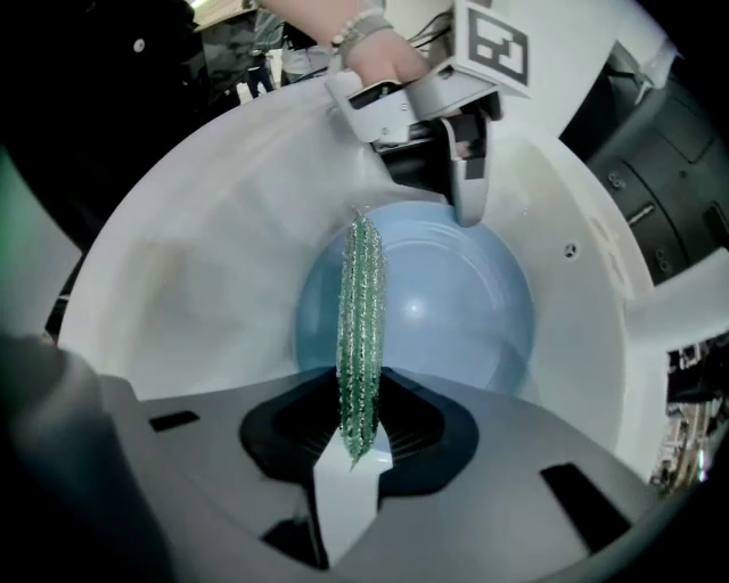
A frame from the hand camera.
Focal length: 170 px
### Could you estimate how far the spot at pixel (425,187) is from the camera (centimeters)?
16.4 centimeters

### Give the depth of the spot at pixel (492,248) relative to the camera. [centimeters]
16.7 centimeters

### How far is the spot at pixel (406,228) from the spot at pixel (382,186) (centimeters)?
6.6 centimeters

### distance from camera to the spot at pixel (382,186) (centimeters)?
19.2 centimeters

